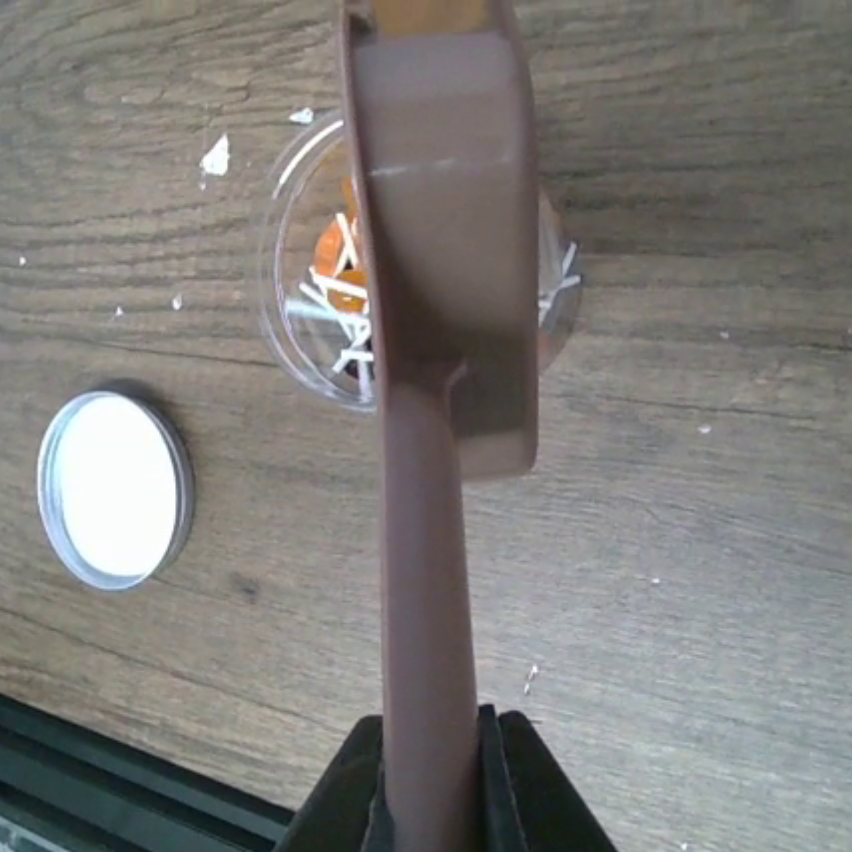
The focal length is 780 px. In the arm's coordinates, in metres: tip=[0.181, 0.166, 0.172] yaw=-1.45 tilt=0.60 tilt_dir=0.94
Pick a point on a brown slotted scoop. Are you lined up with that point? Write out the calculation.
Brown slotted scoop: pixel (437, 94)
Spot straight below the gripper: (674, 571)
Gap right in the picture ≈ -0.001 m
Gap up in the picture ≈ 0.082 m
Picture right, in the arm's axes = (cos(yaw), sin(yaw)) = (cos(-1.45), sin(-1.45)) = (0.121, -0.993)
Picture up, in the arm's axes = (-sin(yaw), cos(yaw)) = (0.993, 0.121)
Move = gap right * picture right + gap up * picture up = -0.001 * (0.121, -0.993) + 0.082 * (0.993, 0.121) = (0.081, 0.011) m
Target = tip + move = (0.181, 0.166) + (0.081, 0.011) = (0.262, 0.177) m
Length of the move = sqrt(0.081^2 + 0.011^2) = 0.082 m
Lined up (within 0.02 m)? 0.082 >= 0.02, so no
